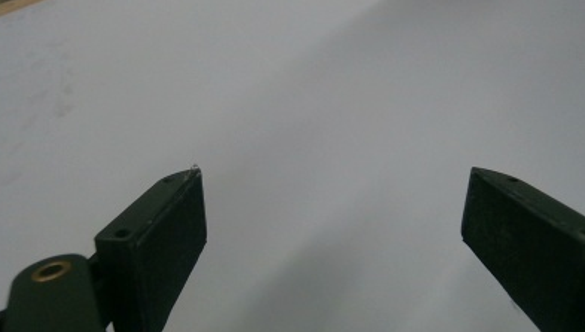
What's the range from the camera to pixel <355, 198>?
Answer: Approximately 0.161m
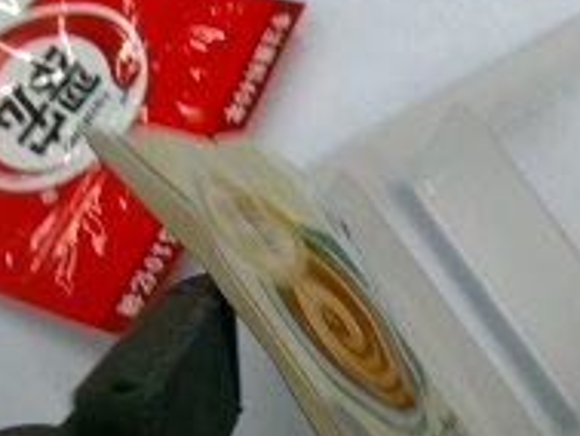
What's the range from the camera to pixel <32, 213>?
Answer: Approximately 0.248m
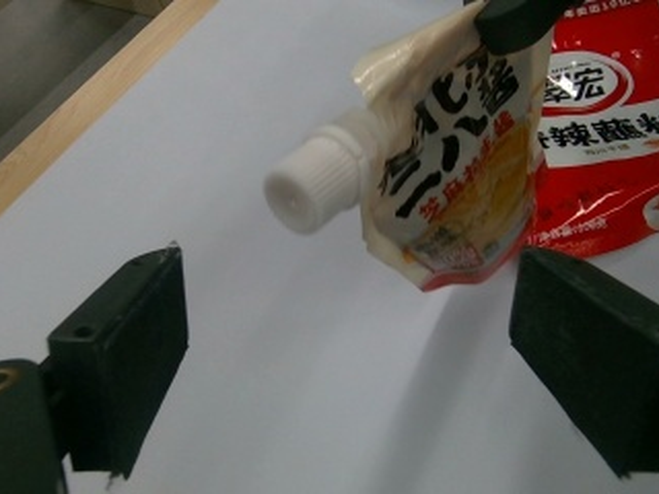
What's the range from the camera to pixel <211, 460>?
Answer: Approximately 0.241m
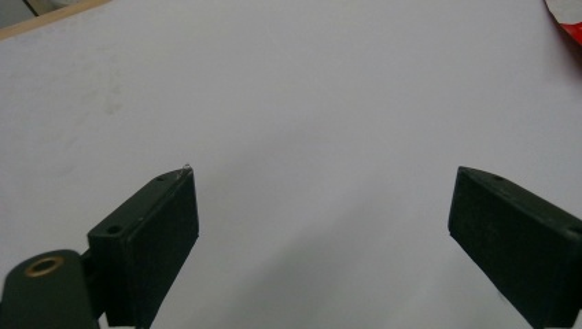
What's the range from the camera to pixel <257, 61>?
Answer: Approximately 0.240m
